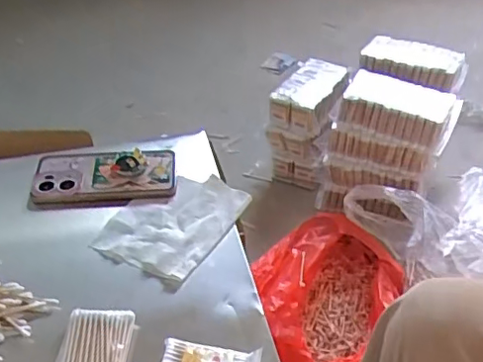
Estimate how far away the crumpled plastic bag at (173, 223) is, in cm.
62.4
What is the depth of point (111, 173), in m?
0.66
